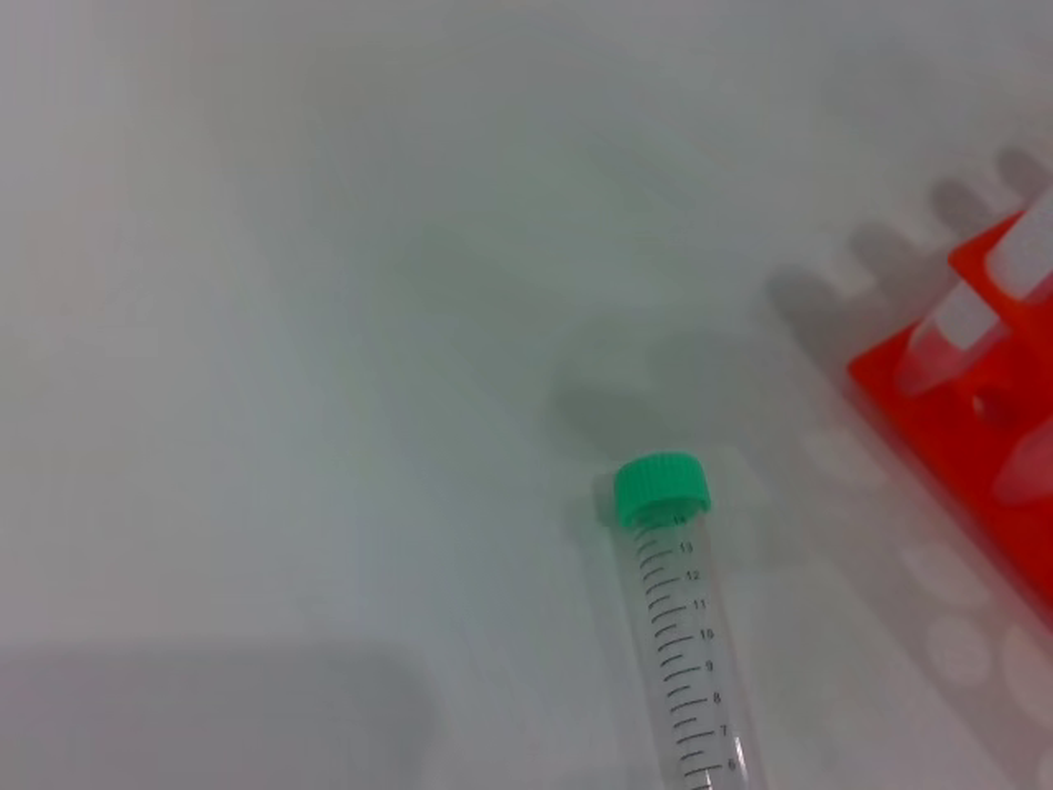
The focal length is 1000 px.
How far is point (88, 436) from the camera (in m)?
0.21
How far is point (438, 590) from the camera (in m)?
0.21
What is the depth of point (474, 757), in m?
0.19
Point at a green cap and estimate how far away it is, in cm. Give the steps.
Position in the image: (660, 489)
Opposite edges: (616, 498), (705, 480)
Span in pixels = √((705 - 616)² + (498 - 480)²) = 91 px
True span ≈ 1.9 cm
Depth = focal length × true span / span in pixels = 1000 × 1.9 / 91 = 20.9 cm
